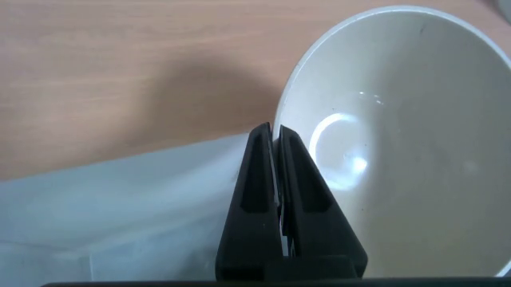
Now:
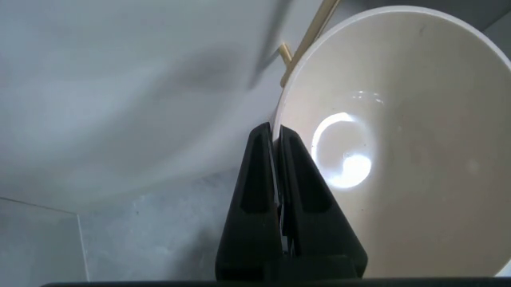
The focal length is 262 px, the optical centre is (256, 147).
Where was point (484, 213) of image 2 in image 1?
out of view
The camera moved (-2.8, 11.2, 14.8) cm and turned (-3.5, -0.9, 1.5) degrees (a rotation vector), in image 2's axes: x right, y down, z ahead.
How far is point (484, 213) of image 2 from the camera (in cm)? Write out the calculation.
In image 1: out of view, so can't triangulate
Estimated depth ≈ 14.6 cm
